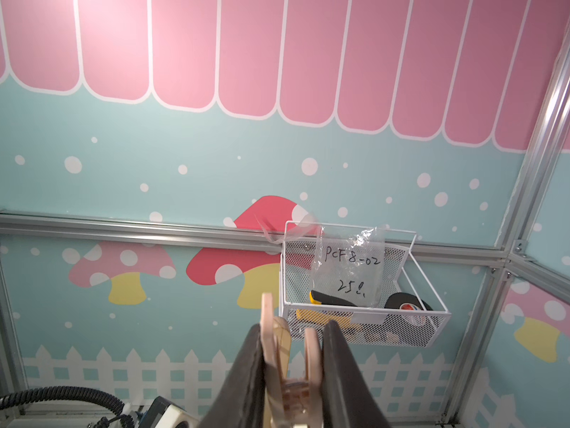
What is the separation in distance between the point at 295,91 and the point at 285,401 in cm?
41.5

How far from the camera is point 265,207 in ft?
1.500

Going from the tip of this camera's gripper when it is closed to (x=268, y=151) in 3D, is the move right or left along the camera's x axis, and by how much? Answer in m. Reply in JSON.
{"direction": "left", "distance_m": 0.032}

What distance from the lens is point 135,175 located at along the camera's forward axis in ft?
1.389

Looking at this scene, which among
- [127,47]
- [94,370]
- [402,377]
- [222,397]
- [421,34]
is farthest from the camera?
[402,377]

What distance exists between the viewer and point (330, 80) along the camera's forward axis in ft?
1.338

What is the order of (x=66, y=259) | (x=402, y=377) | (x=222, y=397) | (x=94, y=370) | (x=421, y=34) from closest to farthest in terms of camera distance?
(x=222, y=397) → (x=421, y=34) → (x=66, y=259) → (x=94, y=370) → (x=402, y=377)

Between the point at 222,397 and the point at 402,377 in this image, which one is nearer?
the point at 222,397

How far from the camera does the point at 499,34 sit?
40.9 centimetres

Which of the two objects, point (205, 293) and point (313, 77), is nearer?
point (313, 77)

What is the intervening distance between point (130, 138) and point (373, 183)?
1.450 feet

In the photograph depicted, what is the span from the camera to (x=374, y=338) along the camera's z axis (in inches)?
14.76

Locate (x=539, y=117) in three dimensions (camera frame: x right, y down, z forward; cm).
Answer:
(49.2, -17.3, 44.5)

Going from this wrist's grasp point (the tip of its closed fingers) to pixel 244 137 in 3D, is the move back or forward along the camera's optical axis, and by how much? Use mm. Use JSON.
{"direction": "forward", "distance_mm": 324}

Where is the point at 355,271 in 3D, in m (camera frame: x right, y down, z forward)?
(0.121, 0.091, 0.411)

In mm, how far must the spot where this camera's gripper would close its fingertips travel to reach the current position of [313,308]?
249

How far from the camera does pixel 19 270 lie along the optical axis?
45.6 cm

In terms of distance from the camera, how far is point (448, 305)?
22.01 inches

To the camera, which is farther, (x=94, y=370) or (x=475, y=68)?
(x=94, y=370)

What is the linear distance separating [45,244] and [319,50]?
0.583m

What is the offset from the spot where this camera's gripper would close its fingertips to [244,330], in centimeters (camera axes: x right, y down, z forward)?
(-9.1, 18.7, 43.5)

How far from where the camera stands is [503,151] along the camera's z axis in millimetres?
465

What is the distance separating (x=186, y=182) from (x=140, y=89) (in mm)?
153

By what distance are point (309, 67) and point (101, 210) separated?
43.6 cm

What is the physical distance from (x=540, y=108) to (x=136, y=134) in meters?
0.750

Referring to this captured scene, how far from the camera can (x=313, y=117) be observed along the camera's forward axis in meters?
0.421

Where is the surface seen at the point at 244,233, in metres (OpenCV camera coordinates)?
(-0.076, 0.033, 0.451)
